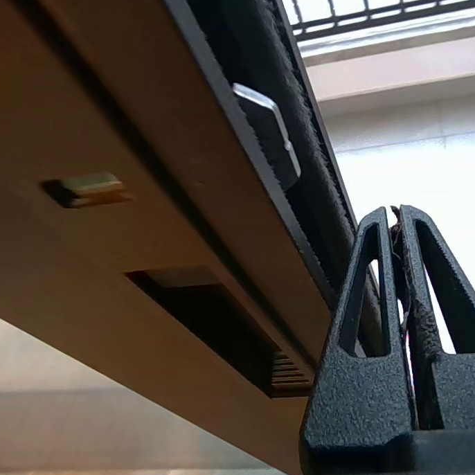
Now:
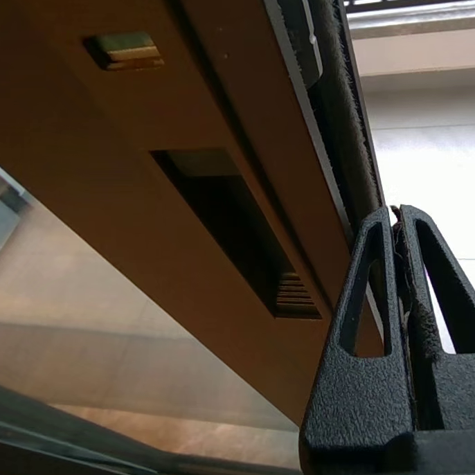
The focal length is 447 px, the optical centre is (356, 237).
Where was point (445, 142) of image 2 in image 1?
[376, 162]
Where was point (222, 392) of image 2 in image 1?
[171, 438]
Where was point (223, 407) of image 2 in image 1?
[173, 453]
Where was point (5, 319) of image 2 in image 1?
out of view
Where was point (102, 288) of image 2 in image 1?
[44, 345]
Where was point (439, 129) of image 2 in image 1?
[370, 150]
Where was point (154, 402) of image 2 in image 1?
[102, 457]
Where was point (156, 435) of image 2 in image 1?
out of view
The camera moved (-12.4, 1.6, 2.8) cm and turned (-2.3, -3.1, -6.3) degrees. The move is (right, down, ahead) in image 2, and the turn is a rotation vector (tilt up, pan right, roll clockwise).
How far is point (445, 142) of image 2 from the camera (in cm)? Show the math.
Match in image 1: (376, 162)
Lens distortion: small
With the camera's turn undone = (376, 162) rotated by (2.3, 3.1, 6.3) degrees = (410, 147)
Parallax in x = 410 - 445 = -35 px
Pixels from centre = 410 - 356 = 54 px
Depth = (focal length × move right - pixels from centre × move ahead) / parallax = (447 × (-12.4) - 54 × 2.8) / (-35) = (-5542.8 - 151.2) / (-35) = -5694 / (-35) = 162.7 cm
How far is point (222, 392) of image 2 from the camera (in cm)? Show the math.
Match in image 1: (171, 438)
Lens distortion: small
With the camera's turn undone = (171, 438) rotated by (2.3, 3.1, 6.3) degrees = (182, 394)
Parallax in x = 182 - 222 = -40 px
Pixels from centre = 182 - 356 = -174 px
Depth = (focal length × move right - pixels from centre × move ahead) / parallax = (447 × (-12.4) - (-174) × 2.8) / (-40) = (-5542.8 - (-487.2)) / (-40) = -5055.6 / (-40) = 126.4 cm
